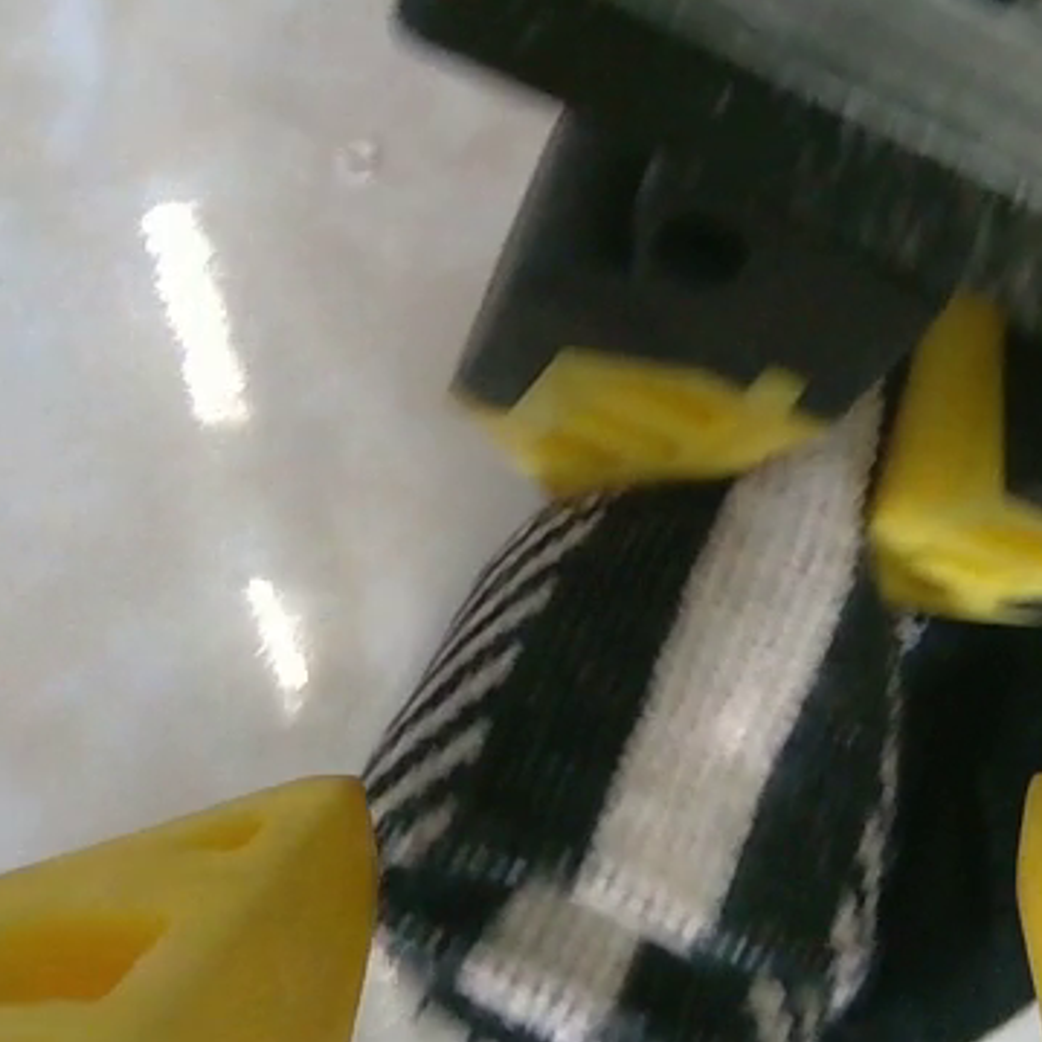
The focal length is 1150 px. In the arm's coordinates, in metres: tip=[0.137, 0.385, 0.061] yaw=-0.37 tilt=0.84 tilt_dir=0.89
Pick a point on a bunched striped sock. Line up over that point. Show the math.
Bunched striped sock: pixel (692, 843)
Going straight down, the gripper lands at: (698, 835)
Error right in the image ≈ 0.000 m
Error up in the image ≈ 0.000 m
Image right, in the arm's axes = (cos(yaw), sin(yaw)) = (cos(-0.37), sin(-0.37)) = (0.932, -0.362)
Image up, in the arm's axes = (-sin(yaw), cos(yaw)) = (0.362, 0.932)
Move = error right × image right + error up × image up = 0.000 × (0.932, -0.362) + 0.000 × (0.362, 0.932) = (0.000, 0.000) m
Target = tip + move = (0.137, 0.385) + (0.000, 0.000) = (0.137, 0.385) m
Distance to move = √(0.000² + 0.000²) = 0.000 m
Lined up before moving (within 0.02 m)? 0.000 < 0.02, so yes
